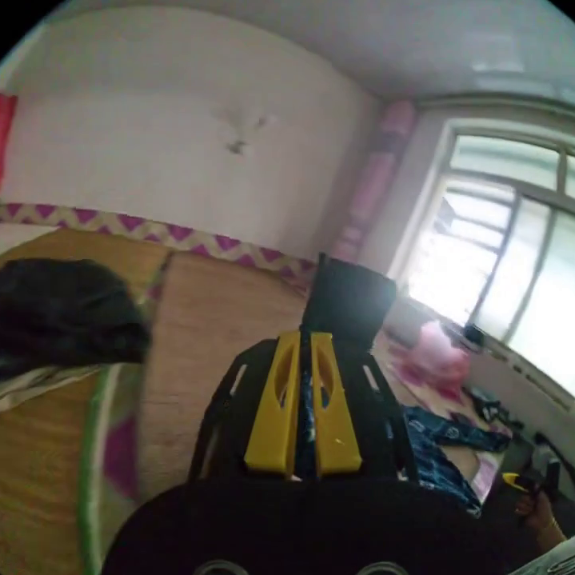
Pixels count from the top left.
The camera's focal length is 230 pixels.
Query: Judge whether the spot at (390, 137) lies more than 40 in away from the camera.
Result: Yes
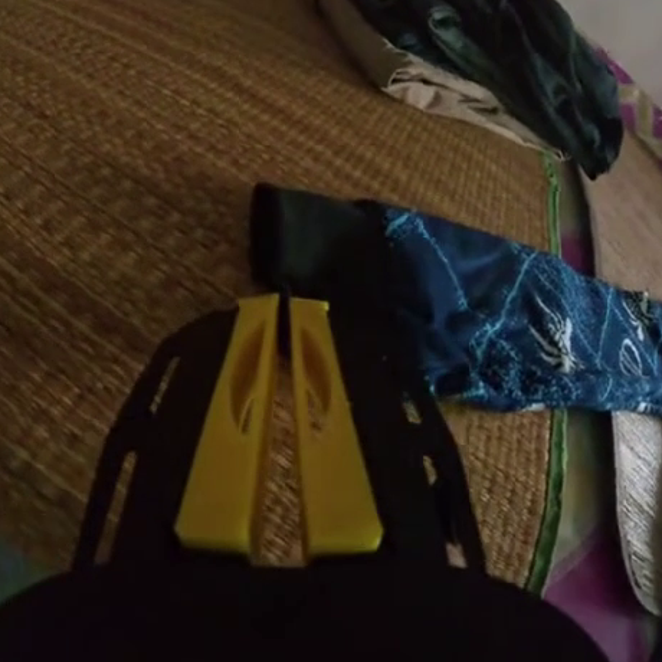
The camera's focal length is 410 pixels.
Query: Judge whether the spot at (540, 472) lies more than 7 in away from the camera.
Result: Yes
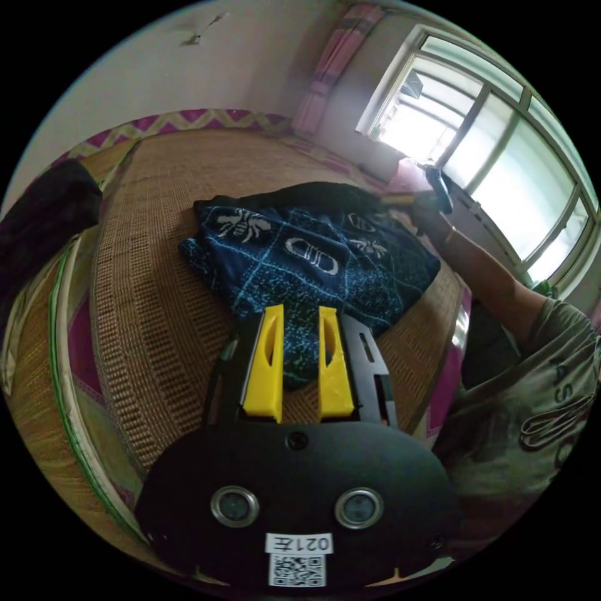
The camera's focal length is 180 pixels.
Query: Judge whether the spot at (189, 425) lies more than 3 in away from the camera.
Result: Yes
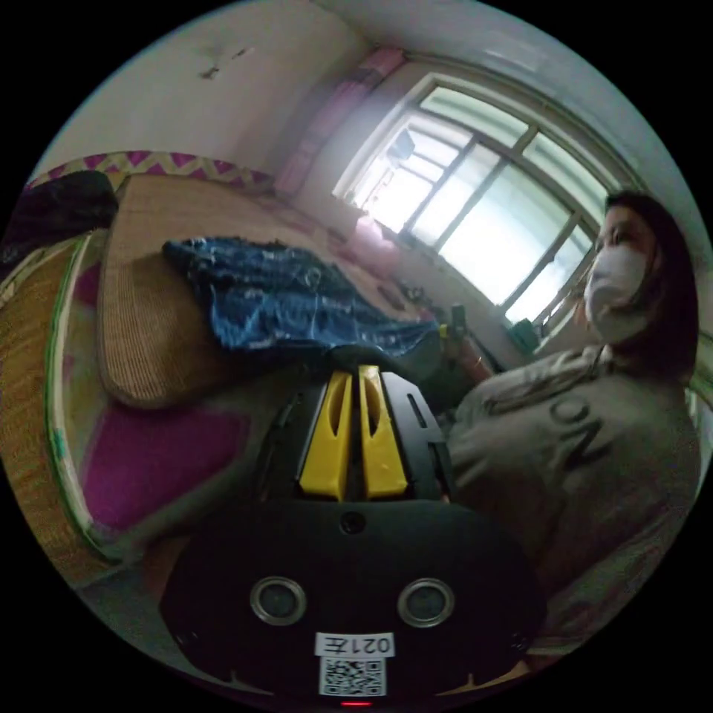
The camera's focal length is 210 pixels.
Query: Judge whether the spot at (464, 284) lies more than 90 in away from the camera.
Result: No
